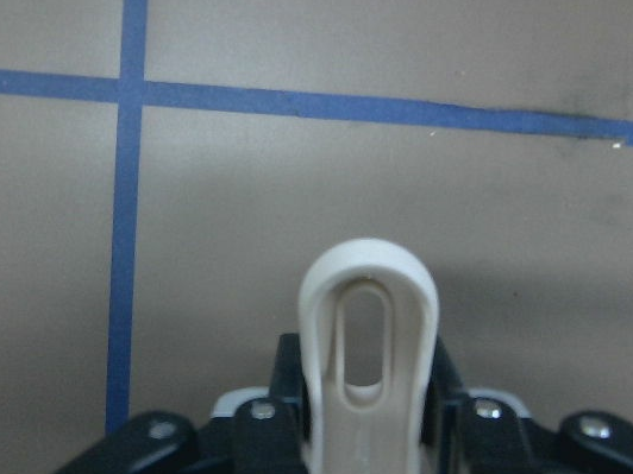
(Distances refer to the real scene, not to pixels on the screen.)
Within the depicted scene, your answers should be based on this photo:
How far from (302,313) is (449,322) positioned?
0.114 meters

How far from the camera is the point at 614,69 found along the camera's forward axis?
22.1cm

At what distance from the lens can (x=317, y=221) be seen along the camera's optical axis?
0.748 feet

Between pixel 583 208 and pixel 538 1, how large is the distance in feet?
0.279

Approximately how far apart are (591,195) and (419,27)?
0.098 meters

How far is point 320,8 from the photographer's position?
0.733ft

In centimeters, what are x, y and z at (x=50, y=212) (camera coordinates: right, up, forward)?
(-11.2, 1.0, 23.1)

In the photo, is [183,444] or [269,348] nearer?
[183,444]

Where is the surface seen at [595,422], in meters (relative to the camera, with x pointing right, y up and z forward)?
(0.054, -0.036, 0.105)

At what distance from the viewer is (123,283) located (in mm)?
232

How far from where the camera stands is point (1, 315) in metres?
0.234

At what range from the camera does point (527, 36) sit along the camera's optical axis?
221 mm

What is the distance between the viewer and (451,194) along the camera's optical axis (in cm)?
22.6

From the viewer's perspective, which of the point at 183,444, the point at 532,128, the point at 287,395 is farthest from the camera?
the point at 532,128

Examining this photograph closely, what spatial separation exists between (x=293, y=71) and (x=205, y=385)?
136 millimetres

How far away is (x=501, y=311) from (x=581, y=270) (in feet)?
0.120

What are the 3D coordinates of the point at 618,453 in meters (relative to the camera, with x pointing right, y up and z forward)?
(0.054, -0.039, 0.098)

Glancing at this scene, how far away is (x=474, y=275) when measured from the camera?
227 mm

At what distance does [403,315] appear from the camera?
141 millimetres

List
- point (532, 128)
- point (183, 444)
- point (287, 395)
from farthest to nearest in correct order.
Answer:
point (532, 128) > point (287, 395) > point (183, 444)

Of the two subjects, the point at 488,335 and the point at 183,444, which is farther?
the point at 488,335

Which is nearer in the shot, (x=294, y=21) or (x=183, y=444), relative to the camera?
(x=183, y=444)

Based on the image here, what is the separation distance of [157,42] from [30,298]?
0.121m
